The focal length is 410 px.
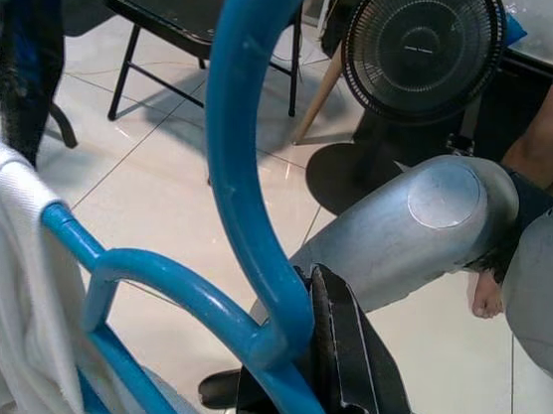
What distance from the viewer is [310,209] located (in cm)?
101.8

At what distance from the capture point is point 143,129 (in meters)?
1.08

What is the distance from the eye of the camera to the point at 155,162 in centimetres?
101.3

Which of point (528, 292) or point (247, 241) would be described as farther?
point (528, 292)

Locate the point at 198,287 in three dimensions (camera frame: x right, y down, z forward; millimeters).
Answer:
(-15, 16, 78)

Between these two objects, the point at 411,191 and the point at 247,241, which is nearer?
the point at 247,241

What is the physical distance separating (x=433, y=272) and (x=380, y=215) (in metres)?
0.06

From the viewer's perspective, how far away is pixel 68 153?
1.00m

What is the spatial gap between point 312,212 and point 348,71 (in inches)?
13.59

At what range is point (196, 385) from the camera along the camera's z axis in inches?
29.67

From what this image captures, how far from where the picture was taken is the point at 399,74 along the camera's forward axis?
898 mm

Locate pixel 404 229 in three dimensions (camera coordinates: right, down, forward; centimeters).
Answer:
(8.9, 1.6, 27.9)

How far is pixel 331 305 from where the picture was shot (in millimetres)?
83

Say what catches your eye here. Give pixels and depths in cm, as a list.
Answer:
- black floor fan [422, 52]: 86.0 cm

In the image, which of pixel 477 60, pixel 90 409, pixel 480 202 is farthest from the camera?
pixel 477 60

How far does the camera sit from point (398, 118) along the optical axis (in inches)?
35.40

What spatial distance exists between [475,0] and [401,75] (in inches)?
7.55

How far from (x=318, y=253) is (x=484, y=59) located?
28.01 inches
